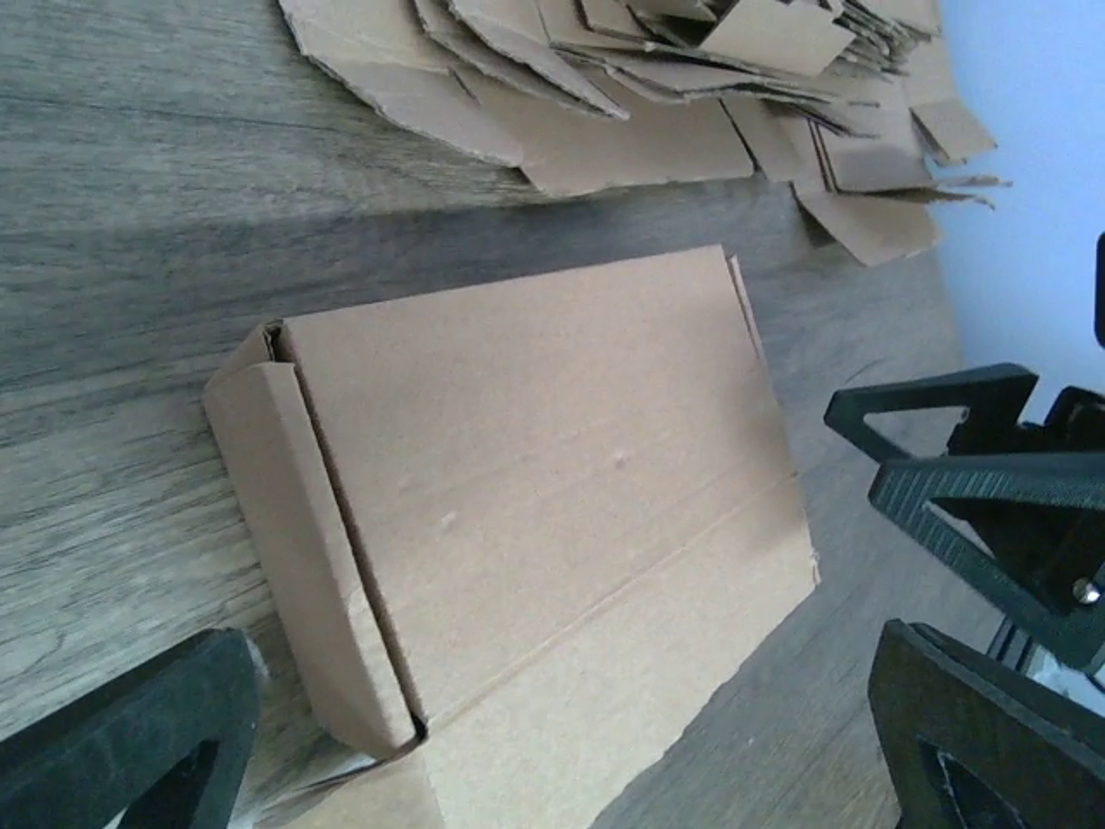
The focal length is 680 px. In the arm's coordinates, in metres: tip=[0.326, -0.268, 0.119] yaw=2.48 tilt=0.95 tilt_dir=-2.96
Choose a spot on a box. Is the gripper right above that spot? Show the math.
Box: pixel (520, 496)
Going straight down, the gripper lands at: (363, 638)
Offset right in the image ≈ 0.038 m
Offset up in the image ≈ 0.031 m
Image right, in the arm's axes = (cos(yaw), sin(yaw)) = (cos(2.48), sin(2.48)) = (-0.789, 0.614)
Image up, in the arm's axes = (-sin(yaw), cos(yaw)) = (-0.614, -0.789)
Move = offset right × image right + offset up × image up = 0.038 × (-0.789, 0.614) + 0.031 × (-0.614, -0.789) = (-0.049, -0.001) m
New position = tip + move = (0.326, -0.268) + (-0.049, -0.001) = (0.277, -0.269) m
Distance to move = √((-0.049)² + (-0.001)²) = 0.049 m
Lined up (within 0.02 m)? 0.049 ≥ 0.02, so no
